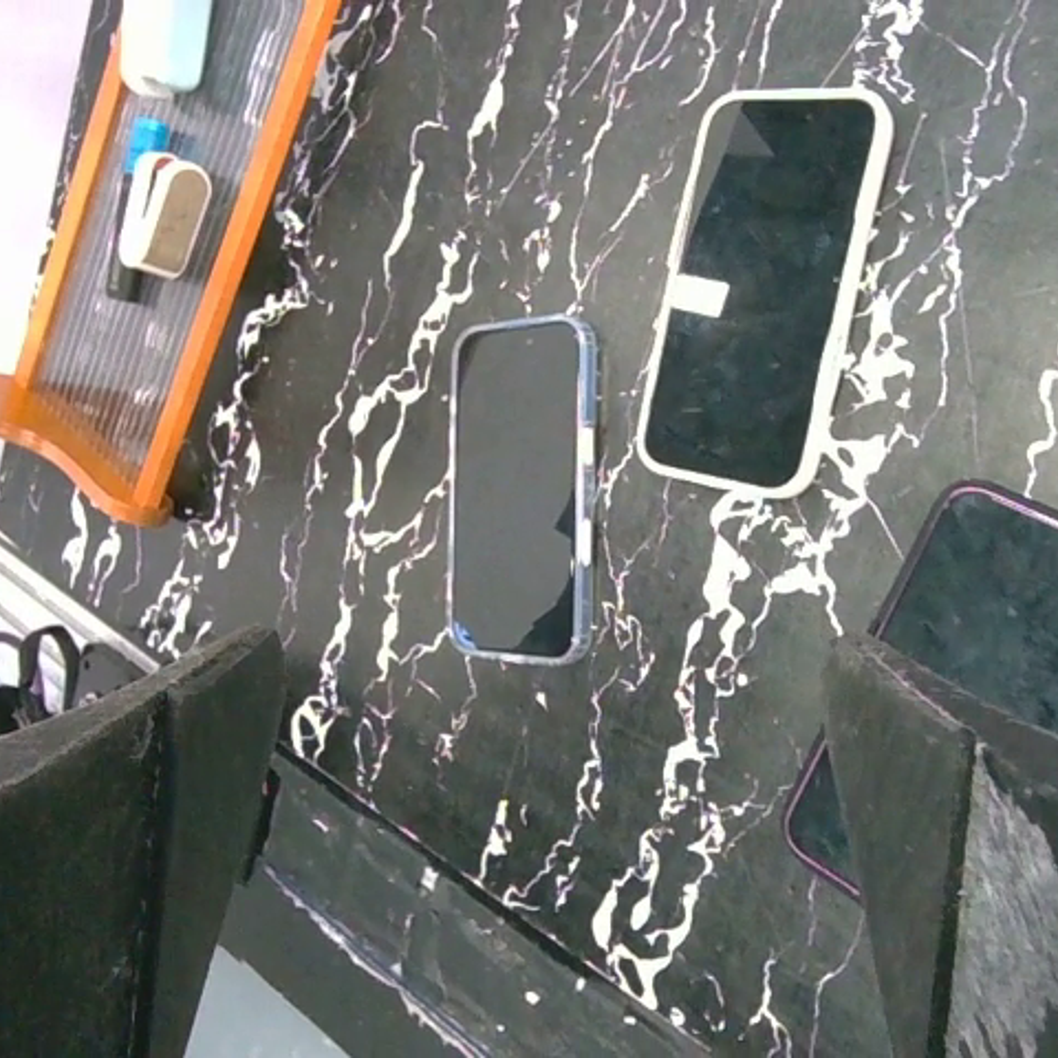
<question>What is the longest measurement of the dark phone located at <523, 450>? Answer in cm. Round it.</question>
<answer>The estimate for the length of the dark phone located at <523, 450> is 15cm.</answer>
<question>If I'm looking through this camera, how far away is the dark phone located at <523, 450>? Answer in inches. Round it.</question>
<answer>Looking through the camera, the dark phone located at <523, 450> is about 17in away.</answer>
